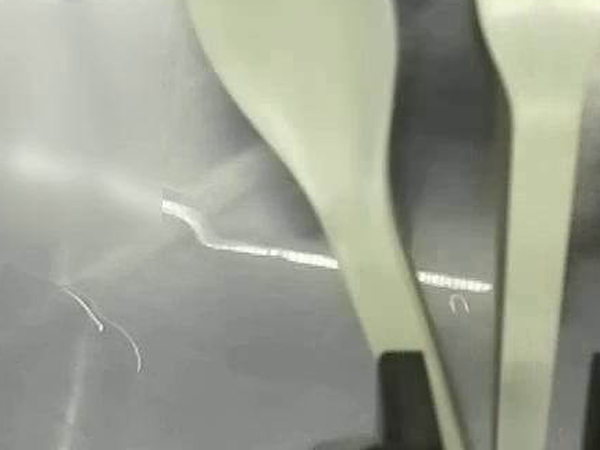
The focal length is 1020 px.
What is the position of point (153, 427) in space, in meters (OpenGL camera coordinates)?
(-0.031, -0.043, -0.215)

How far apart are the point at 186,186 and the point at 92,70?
2.7cm

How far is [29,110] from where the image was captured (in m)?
0.193

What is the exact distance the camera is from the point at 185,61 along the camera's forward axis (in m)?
0.189

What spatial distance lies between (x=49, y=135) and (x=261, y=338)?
57 mm

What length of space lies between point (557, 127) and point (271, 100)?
5.0 centimetres

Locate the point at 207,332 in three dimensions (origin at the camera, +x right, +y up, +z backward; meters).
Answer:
(-0.019, -0.022, -0.207)

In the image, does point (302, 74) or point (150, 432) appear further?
point (150, 432)

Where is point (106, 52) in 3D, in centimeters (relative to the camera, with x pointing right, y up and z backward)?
(-3.5, 3.1, -18.9)

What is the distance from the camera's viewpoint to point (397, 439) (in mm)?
134

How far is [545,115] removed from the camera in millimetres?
180

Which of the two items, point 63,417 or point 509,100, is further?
point 63,417

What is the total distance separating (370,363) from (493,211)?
0.040 m

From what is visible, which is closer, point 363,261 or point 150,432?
point 363,261

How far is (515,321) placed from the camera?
19.5 centimetres

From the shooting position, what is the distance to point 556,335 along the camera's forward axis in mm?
196

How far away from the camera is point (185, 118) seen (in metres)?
0.193

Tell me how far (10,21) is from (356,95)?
0.208 ft

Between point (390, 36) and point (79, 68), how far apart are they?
0.057 metres

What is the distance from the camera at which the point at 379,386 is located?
15.1cm

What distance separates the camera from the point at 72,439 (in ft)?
0.711
